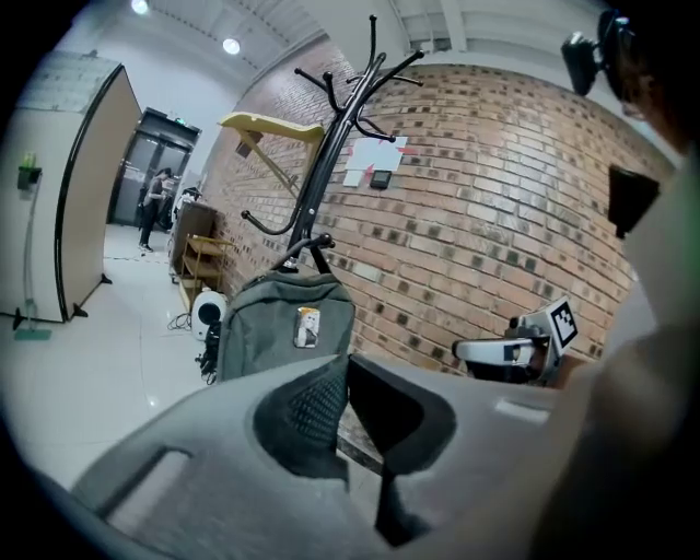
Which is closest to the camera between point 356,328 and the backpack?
backpack

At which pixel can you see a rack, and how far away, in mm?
329,164, 336 millimetres

